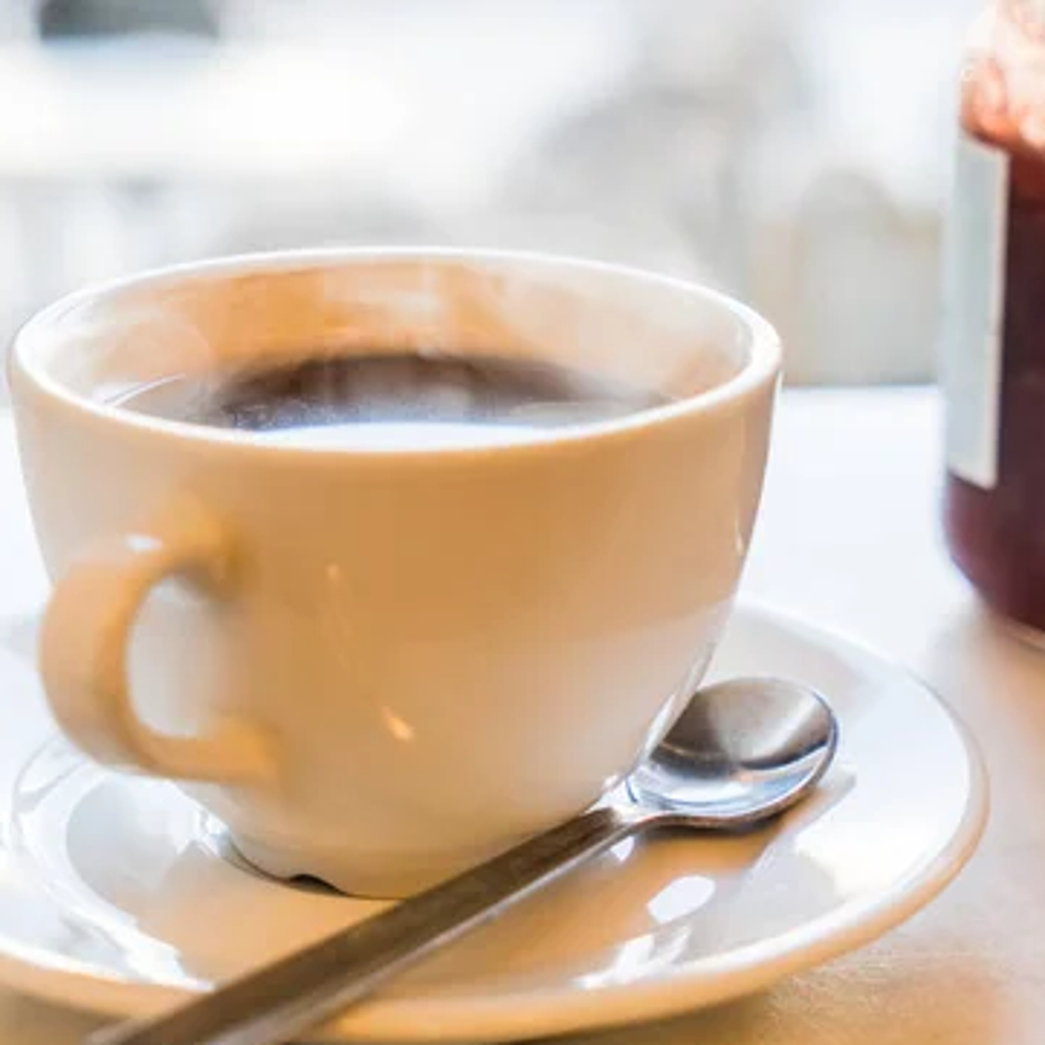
Query: What's the distance to the black coffee near (392,400) from the camera position?
Result: 17.8 inches
Query: Not the pixel distance, the real one: how far is the metal spoon near (340,971) from the black coffee near (392,400)?
Result: 4.1 inches
Query: Q: distance between the white coffee cup near (386,563) and the white saucer near (192,921)?
Result: 2.1 inches
Query: How far away does the metal spoon near (340,971) sit from the point where this was shot?
Result: 14.7 inches
Query: Taking the spot at pixel (114,728) as the closer one, how much farther is the spot at pixel (881,513)?
Result: 8.8 inches
Query: Is the white coffee cup near (386,563) nearer to the point the photo was taken from than the spot at pixel (733,739)? (yes/no)
Result: Yes
Query: What distance is there between the spot at pixel (733,739) and the spot at pixel (881,513)?
Result: 6.4 inches
